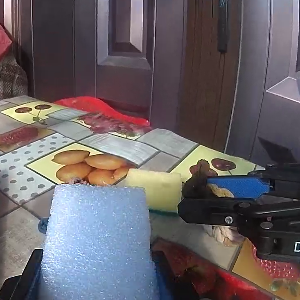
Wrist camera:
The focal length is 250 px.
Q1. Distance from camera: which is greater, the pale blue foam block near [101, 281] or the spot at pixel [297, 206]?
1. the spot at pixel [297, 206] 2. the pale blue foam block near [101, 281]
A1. 1

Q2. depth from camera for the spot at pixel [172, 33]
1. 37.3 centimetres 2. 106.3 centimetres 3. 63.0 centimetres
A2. 3

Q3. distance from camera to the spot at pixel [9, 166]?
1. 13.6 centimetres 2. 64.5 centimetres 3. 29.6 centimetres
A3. 3

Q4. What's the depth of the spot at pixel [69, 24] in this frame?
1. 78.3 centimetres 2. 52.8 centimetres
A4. 1

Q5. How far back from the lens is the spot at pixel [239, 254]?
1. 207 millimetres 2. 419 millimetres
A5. 1

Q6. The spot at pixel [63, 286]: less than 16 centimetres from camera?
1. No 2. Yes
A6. 2

